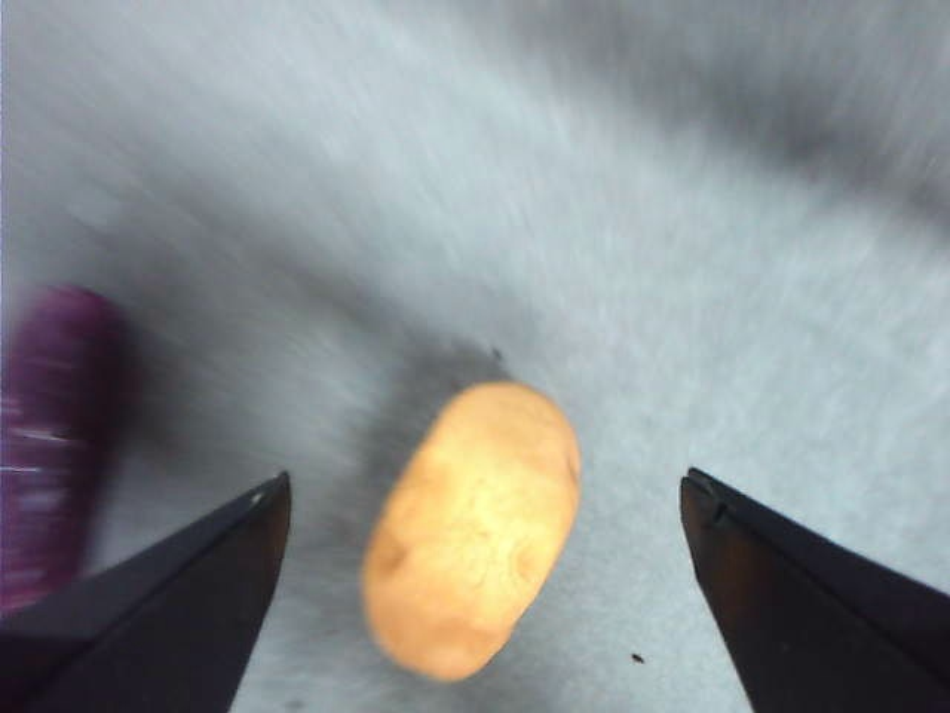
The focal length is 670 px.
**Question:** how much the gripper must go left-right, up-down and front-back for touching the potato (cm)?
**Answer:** Left 0.4 cm; down 4.2 cm; forward 5.0 cm.

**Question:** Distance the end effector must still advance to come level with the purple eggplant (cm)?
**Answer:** 8.8 cm.

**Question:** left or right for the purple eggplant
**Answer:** Left.

